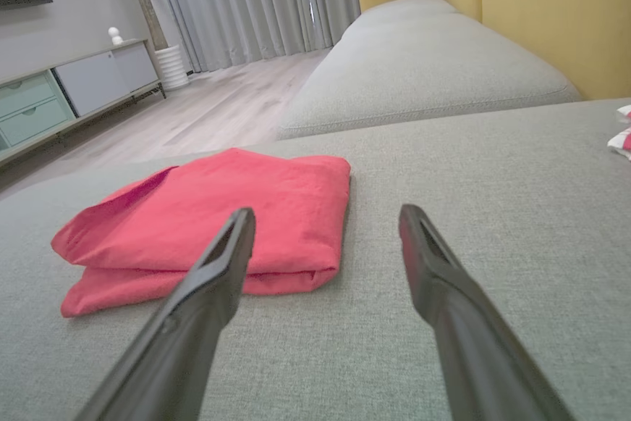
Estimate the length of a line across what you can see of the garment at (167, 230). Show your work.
Actual size ~ 22.2 cm
Opposite edges: (51, 243), (344, 212)
Size in pixels = sqrt((344 - 51)**2 + (243 - 212)**2) = 295 px
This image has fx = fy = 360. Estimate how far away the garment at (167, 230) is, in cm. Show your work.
Depth = focal length * actual size / size in pixels = 360 * 22.2 / 295 = 27.1 cm
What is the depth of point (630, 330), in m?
0.167
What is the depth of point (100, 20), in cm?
278.9
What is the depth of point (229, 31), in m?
3.671
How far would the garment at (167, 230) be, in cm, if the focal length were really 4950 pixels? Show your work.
Depth = focal length * actual size / size in pixels = 4950 * 22.2 / 295 = 372.5 cm
